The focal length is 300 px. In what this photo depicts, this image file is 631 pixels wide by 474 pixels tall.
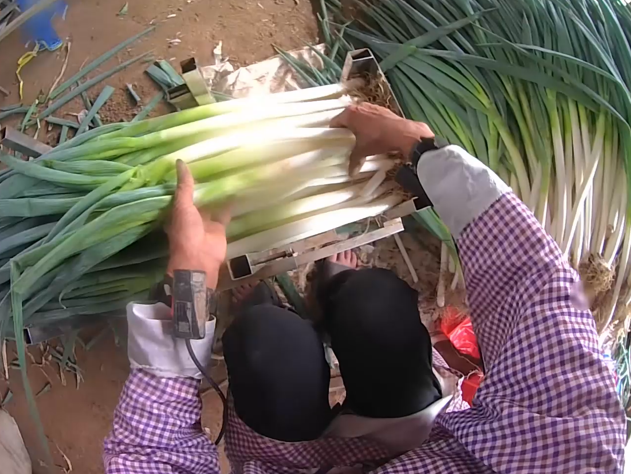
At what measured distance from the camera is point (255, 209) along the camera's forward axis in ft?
1.450

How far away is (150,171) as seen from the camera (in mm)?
337

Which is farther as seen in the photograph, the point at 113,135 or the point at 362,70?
the point at 362,70

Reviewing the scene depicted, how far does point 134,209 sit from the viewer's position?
0.317 m

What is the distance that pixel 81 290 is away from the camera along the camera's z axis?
38.6 cm

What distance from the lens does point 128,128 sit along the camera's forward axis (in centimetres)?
40.5

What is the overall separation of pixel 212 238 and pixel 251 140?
140mm

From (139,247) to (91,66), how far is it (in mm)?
910

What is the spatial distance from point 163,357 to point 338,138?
1.182 ft

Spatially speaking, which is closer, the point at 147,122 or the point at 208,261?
the point at 208,261

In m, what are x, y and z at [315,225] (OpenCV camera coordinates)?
(0.000, -0.020, 0.501)

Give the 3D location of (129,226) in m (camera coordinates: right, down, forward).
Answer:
(-0.232, -0.009, 0.329)

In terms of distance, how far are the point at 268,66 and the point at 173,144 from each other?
20.98 inches

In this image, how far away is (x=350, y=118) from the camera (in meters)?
0.405

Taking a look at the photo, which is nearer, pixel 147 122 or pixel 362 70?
pixel 147 122

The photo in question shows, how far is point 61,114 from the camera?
0.719m

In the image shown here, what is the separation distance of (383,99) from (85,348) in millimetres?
1056

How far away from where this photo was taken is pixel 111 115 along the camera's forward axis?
0.749 metres

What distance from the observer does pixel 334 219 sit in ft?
1.652

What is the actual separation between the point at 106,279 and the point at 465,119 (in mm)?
838

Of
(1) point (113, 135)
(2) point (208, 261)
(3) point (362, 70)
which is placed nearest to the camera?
(2) point (208, 261)

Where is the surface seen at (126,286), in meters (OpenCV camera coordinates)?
(-0.301, 0.087, 0.417)

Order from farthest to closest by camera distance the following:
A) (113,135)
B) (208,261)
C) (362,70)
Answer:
(362,70)
(113,135)
(208,261)
